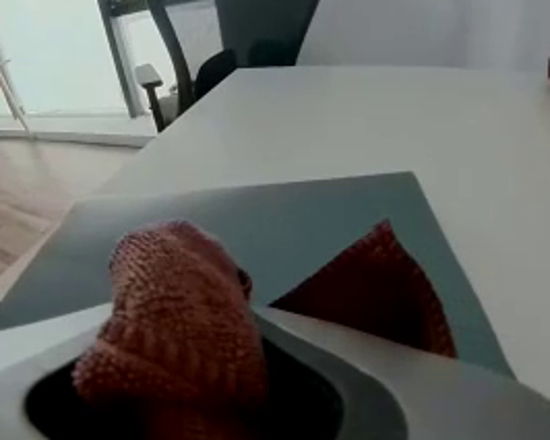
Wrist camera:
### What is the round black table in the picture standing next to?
The table isn't round and black; it is white with straight edges.

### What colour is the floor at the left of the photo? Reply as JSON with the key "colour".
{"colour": "brown"}

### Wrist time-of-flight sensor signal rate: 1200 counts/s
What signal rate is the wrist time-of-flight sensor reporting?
1200 counts/s

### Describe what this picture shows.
A wrist or gripper camera looks over a table with a flat grey-green sheet and reddish-brown textured fabric, with an office chair in the background.

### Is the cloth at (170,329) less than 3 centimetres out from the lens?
No.

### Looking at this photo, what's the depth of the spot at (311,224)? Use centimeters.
16.5 centimetres.

